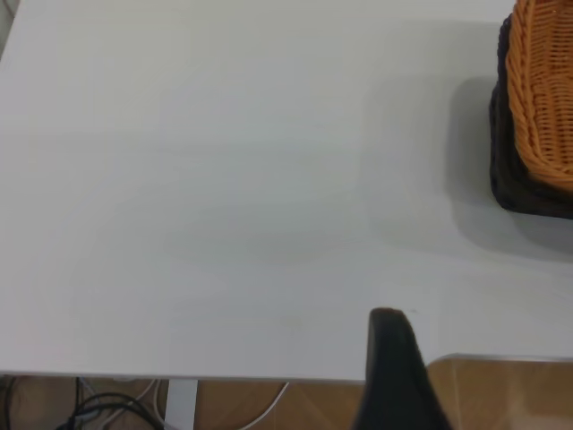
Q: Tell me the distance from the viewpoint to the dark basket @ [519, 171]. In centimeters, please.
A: Around 45.5 cm
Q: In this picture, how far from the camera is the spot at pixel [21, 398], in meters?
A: Around 1.224 m
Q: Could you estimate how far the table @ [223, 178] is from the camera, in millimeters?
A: Around 529 mm
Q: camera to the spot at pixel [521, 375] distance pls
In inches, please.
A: Around 48.5 in
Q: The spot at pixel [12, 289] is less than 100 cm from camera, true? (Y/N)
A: Y
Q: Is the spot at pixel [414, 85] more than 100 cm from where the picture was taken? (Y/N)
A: N
